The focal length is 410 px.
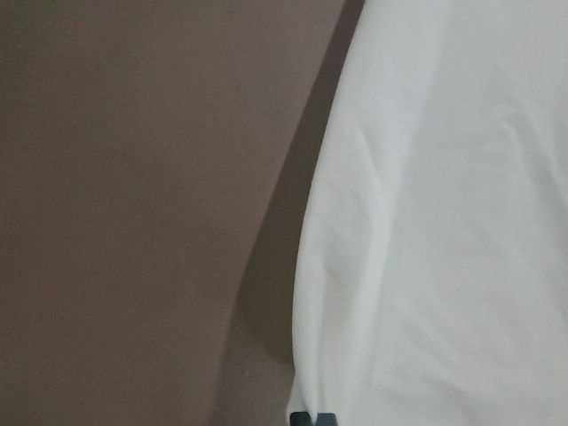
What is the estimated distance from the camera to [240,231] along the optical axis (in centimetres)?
18.8

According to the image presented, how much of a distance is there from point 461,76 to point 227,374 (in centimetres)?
18.3

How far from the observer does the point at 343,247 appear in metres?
0.19

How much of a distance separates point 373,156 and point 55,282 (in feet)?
0.50

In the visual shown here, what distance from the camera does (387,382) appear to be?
7.40 inches

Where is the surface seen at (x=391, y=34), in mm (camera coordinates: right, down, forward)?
(52, -88, 200)

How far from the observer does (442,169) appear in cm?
20.5

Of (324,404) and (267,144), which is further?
(267,144)

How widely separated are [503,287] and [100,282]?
19.1 centimetres

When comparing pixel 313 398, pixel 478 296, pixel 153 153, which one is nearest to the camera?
pixel 313 398

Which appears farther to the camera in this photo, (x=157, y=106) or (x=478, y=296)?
(x=478, y=296)

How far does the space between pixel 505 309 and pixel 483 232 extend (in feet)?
0.13

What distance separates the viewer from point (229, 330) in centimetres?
18.6

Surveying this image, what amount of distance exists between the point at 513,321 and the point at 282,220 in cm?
12.7

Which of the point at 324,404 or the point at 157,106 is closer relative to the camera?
the point at 324,404

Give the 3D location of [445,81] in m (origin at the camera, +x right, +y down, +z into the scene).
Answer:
(0.081, -0.067, 0.206)

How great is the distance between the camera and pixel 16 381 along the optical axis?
0.17 m

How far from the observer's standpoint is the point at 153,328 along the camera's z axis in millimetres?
182

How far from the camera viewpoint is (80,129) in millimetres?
179

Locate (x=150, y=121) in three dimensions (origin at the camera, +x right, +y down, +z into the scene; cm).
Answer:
(-6.0, -4.2, 18.4)

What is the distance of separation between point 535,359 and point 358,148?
0.457 feet

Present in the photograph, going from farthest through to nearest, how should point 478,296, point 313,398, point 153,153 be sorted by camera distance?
point 478,296
point 153,153
point 313,398

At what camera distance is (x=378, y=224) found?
0.632ft
